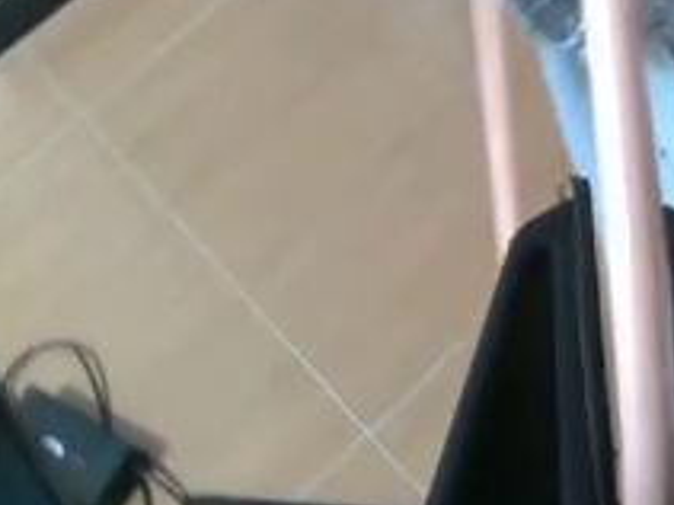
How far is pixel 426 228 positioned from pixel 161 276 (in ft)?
1.308

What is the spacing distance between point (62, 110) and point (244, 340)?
1.898ft

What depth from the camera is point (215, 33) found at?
1.671 metres

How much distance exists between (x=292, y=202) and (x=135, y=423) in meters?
0.355

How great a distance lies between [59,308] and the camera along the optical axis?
1573 millimetres

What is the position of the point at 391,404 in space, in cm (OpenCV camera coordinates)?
(7.0, 18.4, 126.8)

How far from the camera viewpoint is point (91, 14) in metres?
1.830

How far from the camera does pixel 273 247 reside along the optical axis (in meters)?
1.454

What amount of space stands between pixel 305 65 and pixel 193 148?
0.205 m

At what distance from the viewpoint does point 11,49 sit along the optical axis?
188.8 cm

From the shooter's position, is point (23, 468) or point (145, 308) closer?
point (23, 468)

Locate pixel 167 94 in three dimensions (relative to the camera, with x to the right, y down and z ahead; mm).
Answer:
(-247, -240, 1667)

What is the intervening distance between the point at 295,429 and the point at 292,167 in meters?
0.381

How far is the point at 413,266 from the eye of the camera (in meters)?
1.333

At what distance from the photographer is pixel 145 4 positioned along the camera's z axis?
177.7cm

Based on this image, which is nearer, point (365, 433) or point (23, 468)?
point (23, 468)

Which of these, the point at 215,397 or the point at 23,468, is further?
the point at 215,397

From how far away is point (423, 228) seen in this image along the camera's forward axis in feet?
4.424

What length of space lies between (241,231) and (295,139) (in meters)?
0.152

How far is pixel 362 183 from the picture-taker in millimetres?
1424

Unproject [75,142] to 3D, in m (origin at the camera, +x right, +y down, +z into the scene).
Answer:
(-0.391, -0.169, 1.712)
